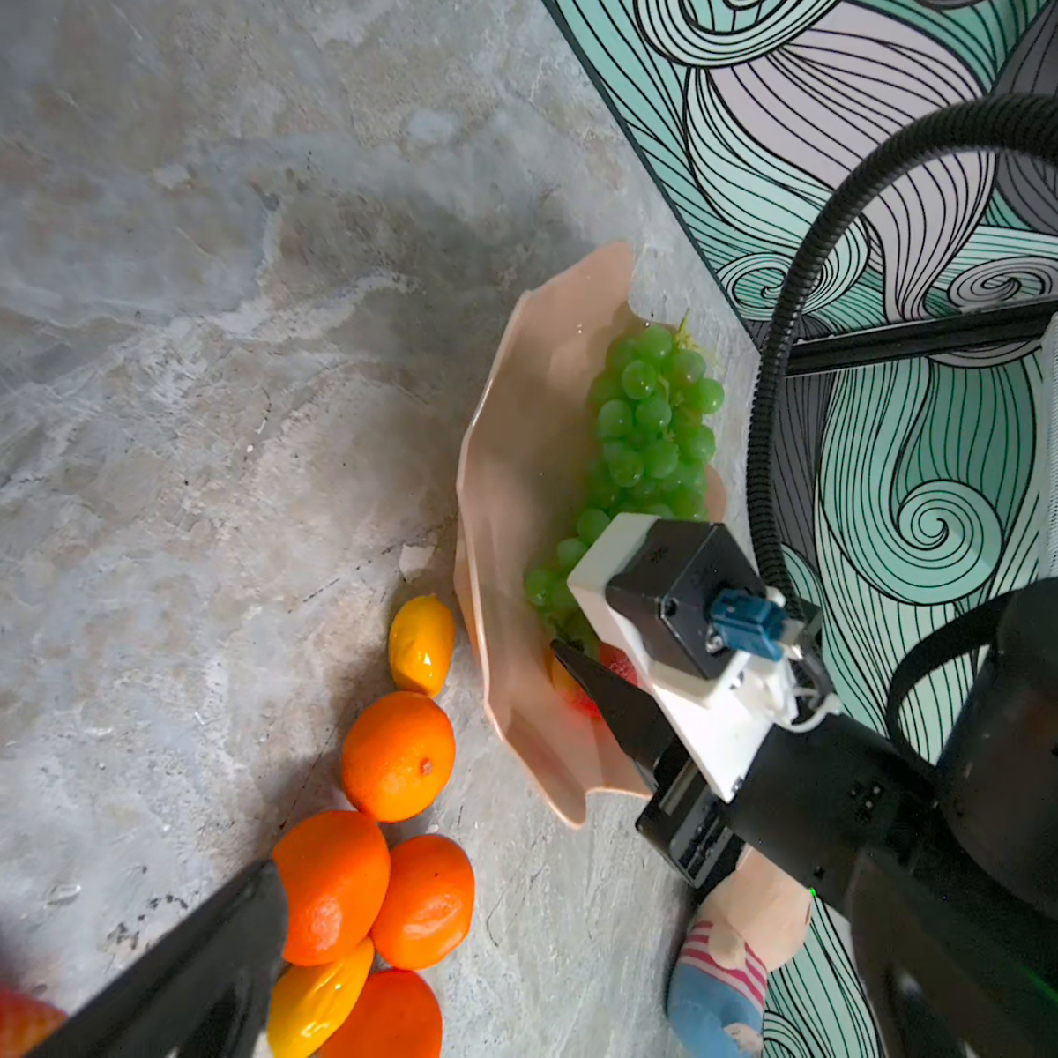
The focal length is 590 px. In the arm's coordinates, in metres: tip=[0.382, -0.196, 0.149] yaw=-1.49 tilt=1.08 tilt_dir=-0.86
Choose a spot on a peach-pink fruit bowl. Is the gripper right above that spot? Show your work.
Peach-pink fruit bowl: pixel (515, 512)
Going straight down, the gripper lands at: (150, 758)
Error right in the image: about 0.160 m
Error up in the image: about 0.082 m
Image right, in the arm's axes = (cos(yaw), sin(yaw)) = (cos(-1.49), sin(-1.49)) = (0.081, -0.997)
Image up, in the arm's axes = (-sin(yaw), cos(yaw)) = (0.997, 0.081)
Move = error right * image right + error up * image up = 0.160 * (0.081, -0.997) + 0.082 * (0.997, 0.081) = (0.095, -0.153) m
Goal = tip + move = (0.382, -0.196) + (0.095, -0.153) = (0.477, -0.349) m
Length of the move = sqrt(0.095^2 + (-0.153)^2) = 0.180 m
Lined up (within 0.02 m)? 0.180 >= 0.02, so no
